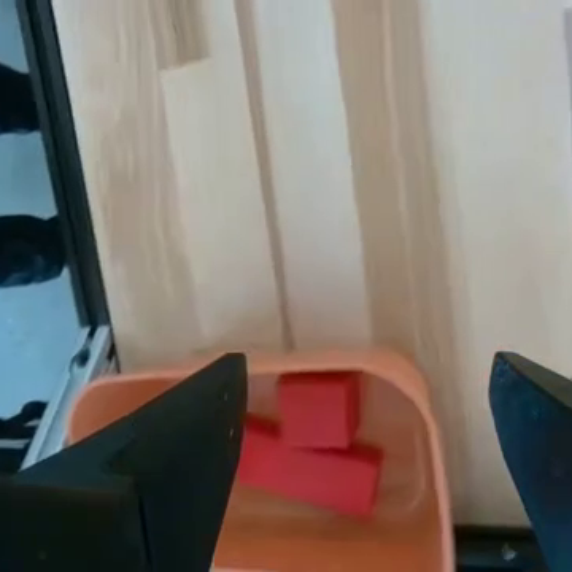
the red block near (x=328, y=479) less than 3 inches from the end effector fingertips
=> No.
